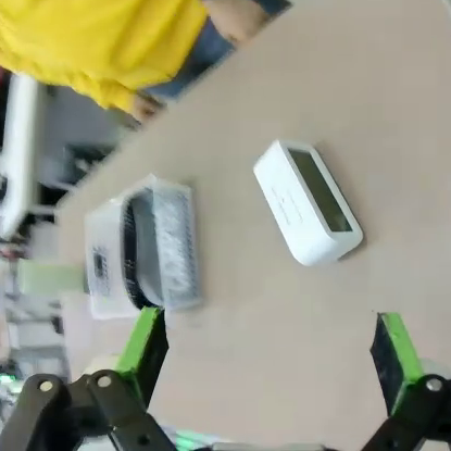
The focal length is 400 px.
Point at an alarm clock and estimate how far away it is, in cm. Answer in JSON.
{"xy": [318, 227], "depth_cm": 39.0}
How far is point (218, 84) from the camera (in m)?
0.650
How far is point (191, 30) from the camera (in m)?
0.705
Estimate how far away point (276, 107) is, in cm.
54.3
